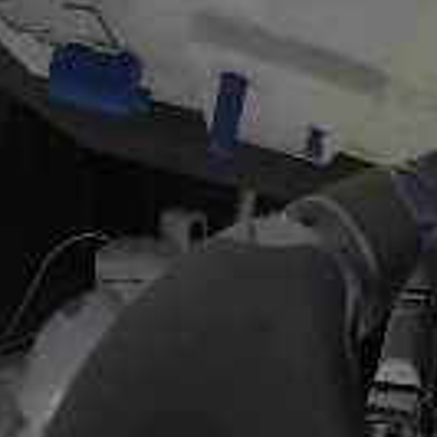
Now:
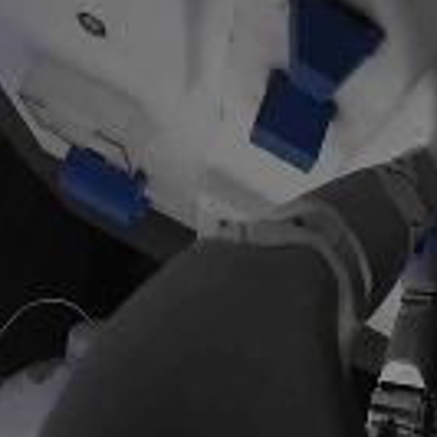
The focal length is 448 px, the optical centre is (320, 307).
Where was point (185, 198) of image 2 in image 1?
[182, 68]
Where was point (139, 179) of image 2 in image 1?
[131, 63]
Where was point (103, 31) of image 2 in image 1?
out of view
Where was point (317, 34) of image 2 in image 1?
out of view
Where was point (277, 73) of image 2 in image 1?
out of view
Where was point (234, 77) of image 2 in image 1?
out of view
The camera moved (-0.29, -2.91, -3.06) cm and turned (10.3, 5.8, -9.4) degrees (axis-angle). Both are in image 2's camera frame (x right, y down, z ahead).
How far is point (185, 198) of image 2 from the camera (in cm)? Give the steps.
Match in image 1: (182, 68)
Lens distortion: too large to triangulate
Estimated depth ~ 32.6 cm
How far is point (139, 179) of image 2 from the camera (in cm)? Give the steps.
Match in image 1: (131, 63)
Lens distortion: too large to triangulate
Estimated depth ~ 30.8 cm
